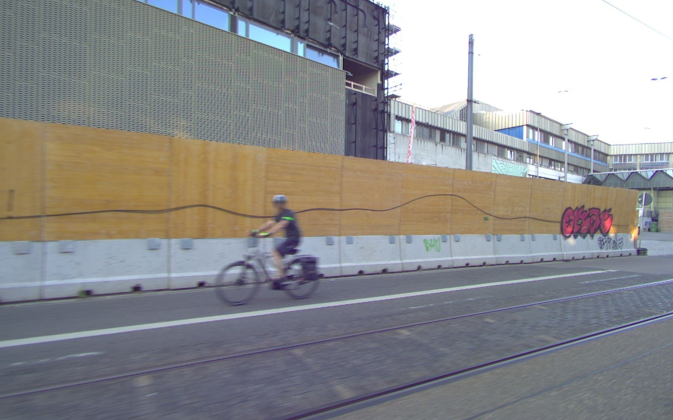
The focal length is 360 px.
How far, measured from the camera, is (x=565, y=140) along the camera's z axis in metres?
60.1

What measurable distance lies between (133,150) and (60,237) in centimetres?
197

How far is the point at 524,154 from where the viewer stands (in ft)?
167

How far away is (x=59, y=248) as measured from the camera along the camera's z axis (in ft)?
21.7

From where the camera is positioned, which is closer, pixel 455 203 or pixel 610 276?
pixel 610 276

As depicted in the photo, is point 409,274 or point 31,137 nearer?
point 31,137

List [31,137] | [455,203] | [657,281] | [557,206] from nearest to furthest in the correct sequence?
[31,137] → [657,281] → [455,203] → [557,206]

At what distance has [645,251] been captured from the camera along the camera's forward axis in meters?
17.6

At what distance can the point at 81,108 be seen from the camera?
1899 cm

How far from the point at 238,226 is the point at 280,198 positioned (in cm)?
117

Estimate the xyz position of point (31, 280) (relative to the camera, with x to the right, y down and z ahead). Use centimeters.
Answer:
(-525, 118, 639)

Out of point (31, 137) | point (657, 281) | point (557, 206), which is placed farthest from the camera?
point (557, 206)

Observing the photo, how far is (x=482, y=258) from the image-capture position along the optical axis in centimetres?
1194

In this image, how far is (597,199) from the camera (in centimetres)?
1555

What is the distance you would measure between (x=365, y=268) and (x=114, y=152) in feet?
20.4

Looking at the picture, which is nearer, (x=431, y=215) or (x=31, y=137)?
(x=31, y=137)

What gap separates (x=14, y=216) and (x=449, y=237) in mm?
10411

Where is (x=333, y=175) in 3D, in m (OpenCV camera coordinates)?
(-0.08, -0.86, 9.32)

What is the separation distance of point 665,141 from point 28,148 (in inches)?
3661

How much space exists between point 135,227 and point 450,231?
8712 mm

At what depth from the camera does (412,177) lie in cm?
1058

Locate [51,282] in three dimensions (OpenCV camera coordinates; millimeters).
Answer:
(-5005, 1228, 6506)

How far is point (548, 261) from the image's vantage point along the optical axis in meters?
12.9
